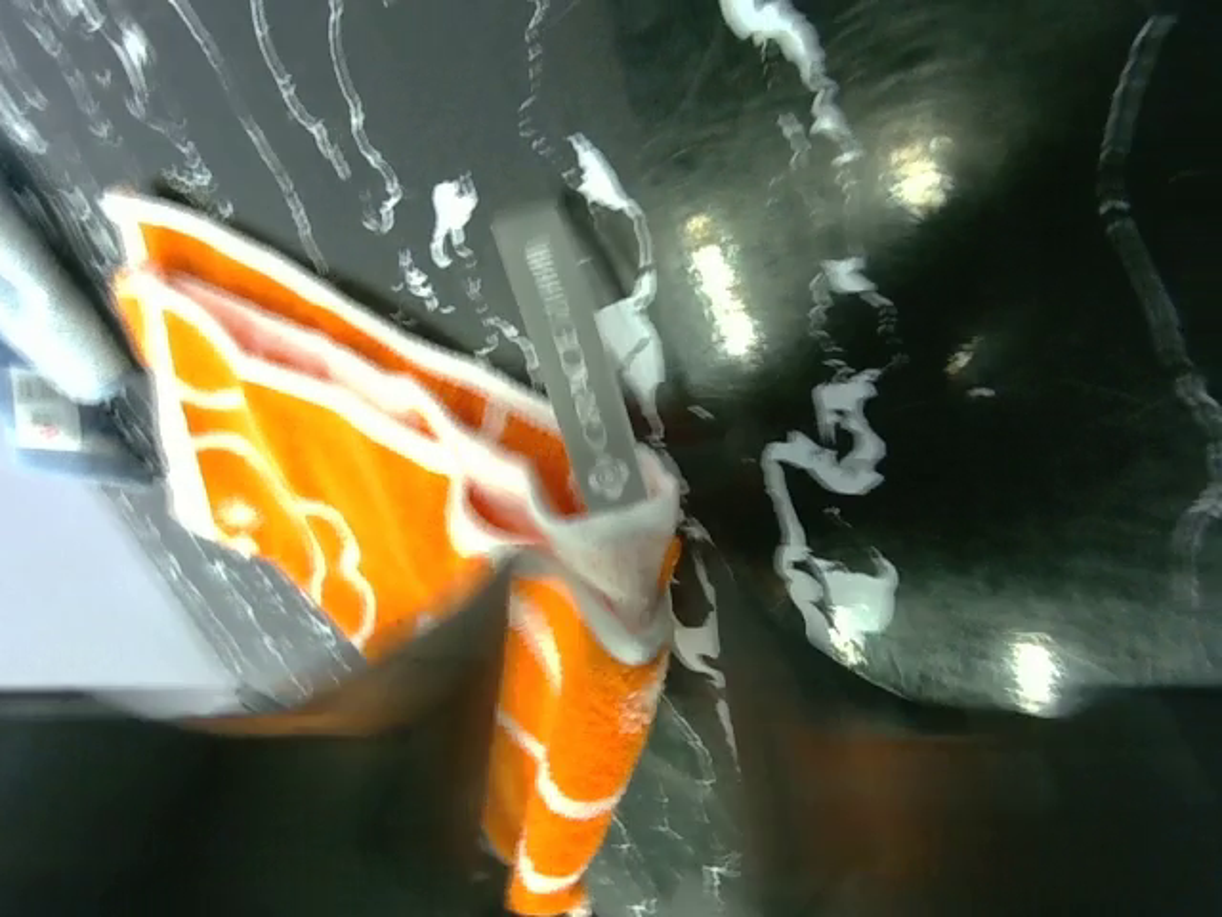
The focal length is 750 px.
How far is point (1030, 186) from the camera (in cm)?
8.4
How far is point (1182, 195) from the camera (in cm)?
7.6
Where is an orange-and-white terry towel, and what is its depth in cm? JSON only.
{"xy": [340, 449], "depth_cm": 20.7}
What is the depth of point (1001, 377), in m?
0.098
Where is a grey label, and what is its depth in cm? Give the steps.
Position in the image: (554, 295)
Edges: (528, 207), (626, 503)
Size in pixels = √((626 − 528)² + (503 − 207)²) = 312 px
True size ≈ 5.7 cm
Depth = focal length × true size ÷ size in pixels = 750 × 5.7 ÷ 312 = 13.7 cm
